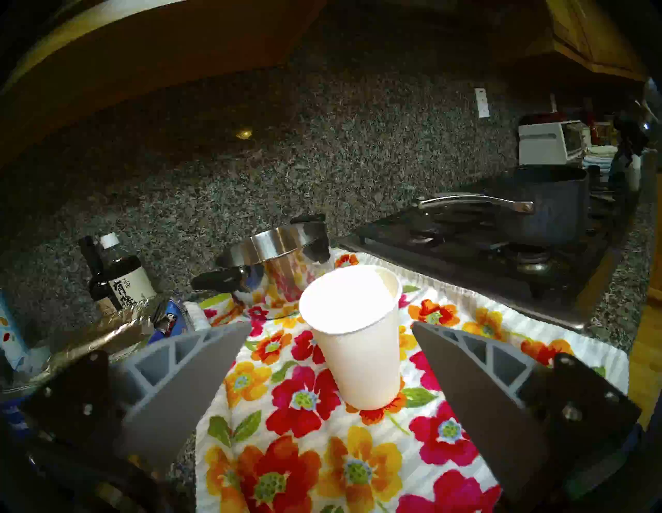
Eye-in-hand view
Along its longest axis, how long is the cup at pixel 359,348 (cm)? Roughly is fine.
approximately 12 cm
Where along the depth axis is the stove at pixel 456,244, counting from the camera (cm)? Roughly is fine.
approximately 44 cm
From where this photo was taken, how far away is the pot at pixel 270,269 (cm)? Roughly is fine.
approximately 34 cm
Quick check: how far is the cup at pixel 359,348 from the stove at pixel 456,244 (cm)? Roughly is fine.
approximately 34 cm
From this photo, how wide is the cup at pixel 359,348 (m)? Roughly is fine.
approximately 0.06 m
